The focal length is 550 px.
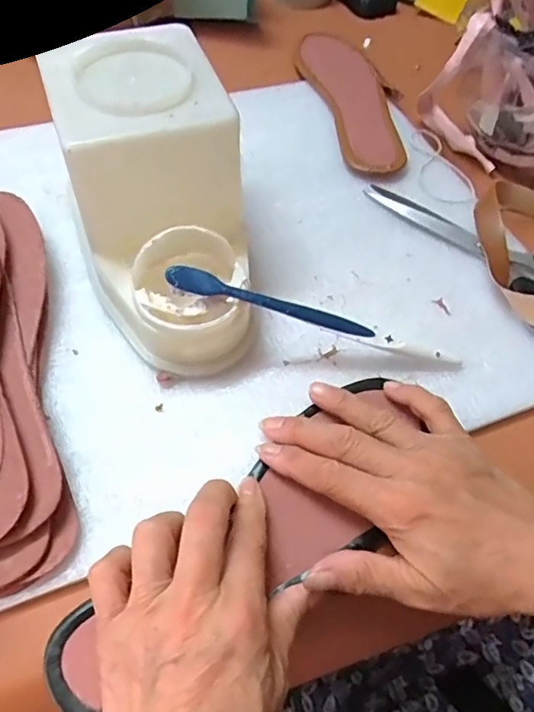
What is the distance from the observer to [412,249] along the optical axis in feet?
1.336

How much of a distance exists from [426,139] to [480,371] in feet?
0.746

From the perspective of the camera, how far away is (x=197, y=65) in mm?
325

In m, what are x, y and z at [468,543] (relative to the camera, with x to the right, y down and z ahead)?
(0.094, 0.088, 0.257)

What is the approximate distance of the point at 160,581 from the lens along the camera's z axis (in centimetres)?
23.8

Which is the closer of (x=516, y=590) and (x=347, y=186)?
(x=516, y=590)

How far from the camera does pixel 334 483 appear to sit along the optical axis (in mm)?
283

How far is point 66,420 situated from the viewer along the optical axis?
0.319 m

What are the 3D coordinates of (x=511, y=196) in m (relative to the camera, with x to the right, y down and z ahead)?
(0.198, -0.129, 0.445)

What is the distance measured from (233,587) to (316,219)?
27.9 centimetres

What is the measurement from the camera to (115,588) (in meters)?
0.244

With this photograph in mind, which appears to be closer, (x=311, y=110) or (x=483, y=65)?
(x=483, y=65)

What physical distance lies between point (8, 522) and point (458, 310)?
0.301 meters

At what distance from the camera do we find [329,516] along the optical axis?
0.976ft

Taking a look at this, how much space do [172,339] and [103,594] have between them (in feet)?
0.456

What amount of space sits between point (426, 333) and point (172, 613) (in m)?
0.234

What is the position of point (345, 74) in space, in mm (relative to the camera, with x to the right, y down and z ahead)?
(74, -265, 519)

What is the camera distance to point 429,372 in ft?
1.142

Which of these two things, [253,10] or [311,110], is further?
[253,10]

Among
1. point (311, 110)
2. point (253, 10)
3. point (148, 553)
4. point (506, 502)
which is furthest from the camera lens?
point (253, 10)

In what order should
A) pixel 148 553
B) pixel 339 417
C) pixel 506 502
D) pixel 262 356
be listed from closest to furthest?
pixel 148 553
pixel 506 502
pixel 339 417
pixel 262 356

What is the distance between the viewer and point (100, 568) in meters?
0.248

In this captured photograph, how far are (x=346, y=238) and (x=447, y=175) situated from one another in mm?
111
